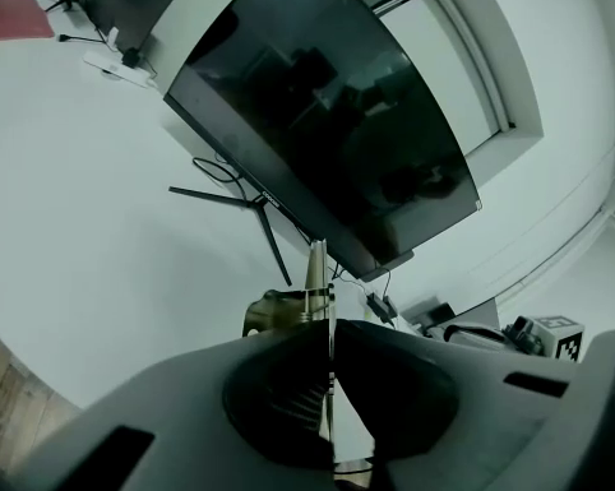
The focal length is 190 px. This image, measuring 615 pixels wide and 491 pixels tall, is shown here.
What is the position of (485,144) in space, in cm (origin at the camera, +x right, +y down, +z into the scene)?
(81.2, -45.6, 59.1)

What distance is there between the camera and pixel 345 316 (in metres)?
0.563

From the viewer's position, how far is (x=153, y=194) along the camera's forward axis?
0.301m

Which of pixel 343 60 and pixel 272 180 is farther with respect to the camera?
pixel 272 180

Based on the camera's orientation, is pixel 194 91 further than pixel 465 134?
No

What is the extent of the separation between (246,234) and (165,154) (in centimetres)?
25.7

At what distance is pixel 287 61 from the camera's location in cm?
22.3

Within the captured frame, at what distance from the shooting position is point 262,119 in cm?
28.8

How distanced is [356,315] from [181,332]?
1.681 feet

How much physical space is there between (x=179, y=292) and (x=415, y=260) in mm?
847

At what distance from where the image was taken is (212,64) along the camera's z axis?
23.3 cm

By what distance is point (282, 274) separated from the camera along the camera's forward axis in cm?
46.3

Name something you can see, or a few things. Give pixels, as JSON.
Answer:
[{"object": "clip", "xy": [320, 279]}]

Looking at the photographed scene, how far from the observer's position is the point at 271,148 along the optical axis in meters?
0.320

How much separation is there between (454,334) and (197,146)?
2.127ft

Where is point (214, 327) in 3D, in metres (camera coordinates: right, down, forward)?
(-0.146, 0.128, 0.284)

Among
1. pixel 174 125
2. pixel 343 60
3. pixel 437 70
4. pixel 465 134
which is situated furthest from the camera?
pixel 465 134

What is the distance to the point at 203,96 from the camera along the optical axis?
27.0cm
